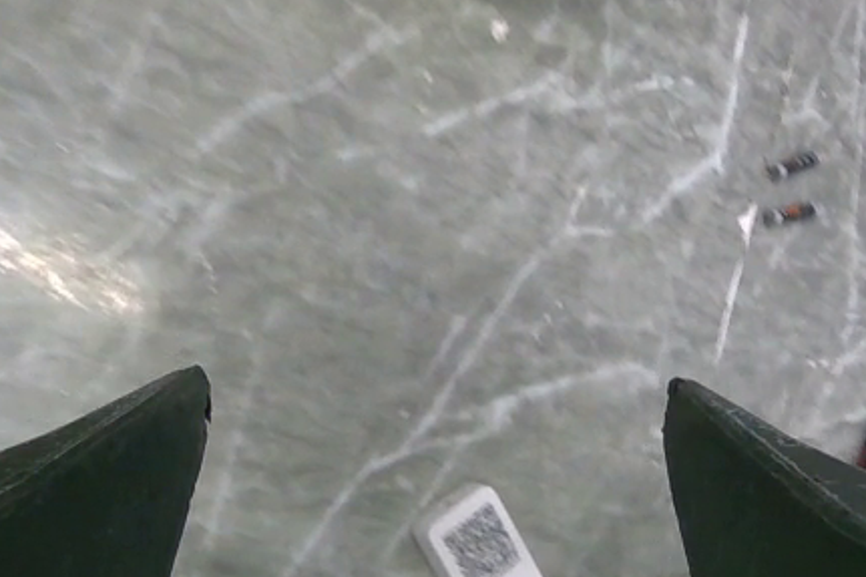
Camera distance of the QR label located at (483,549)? Around 32.2 cm
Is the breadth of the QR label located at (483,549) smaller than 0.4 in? No
